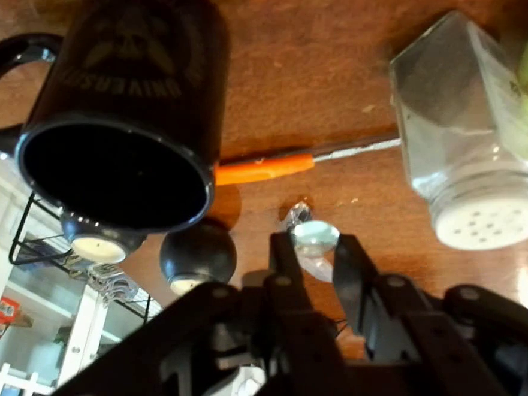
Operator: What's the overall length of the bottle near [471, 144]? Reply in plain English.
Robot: That's around 10.8 cm.
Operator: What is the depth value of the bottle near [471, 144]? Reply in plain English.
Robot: About 17.2 cm.
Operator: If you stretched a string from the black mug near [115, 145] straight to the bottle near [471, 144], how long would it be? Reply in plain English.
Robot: That's roughly 15.6 cm.
